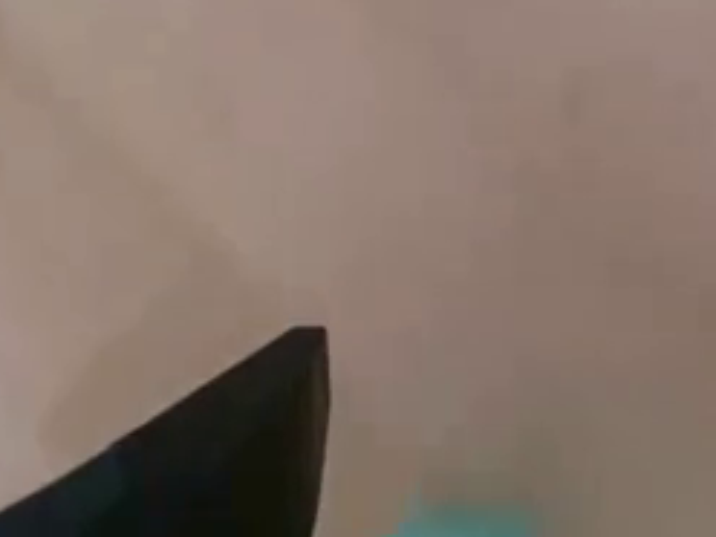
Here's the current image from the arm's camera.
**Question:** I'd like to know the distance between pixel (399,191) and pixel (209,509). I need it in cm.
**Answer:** approximately 9.4 centimetres

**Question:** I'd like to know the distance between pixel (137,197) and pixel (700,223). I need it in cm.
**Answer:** approximately 9.7 centimetres

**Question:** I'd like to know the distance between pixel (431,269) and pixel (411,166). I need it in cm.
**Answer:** approximately 1.8 centimetres

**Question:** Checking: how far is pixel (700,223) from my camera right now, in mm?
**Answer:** approximately 146 millimetres

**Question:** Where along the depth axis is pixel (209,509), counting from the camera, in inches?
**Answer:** approximately 2.8 inches

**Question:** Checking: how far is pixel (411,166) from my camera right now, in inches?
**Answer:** approximately 6.2 inches

